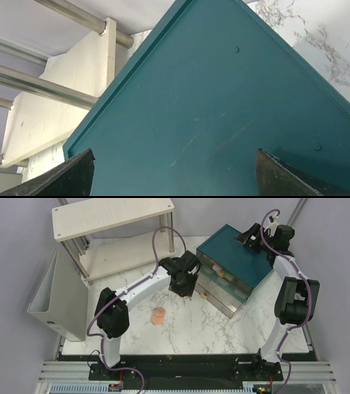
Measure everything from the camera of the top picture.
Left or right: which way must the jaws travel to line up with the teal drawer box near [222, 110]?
Right, I think.
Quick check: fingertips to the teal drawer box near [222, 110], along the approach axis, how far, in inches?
Still 1.6 inches.
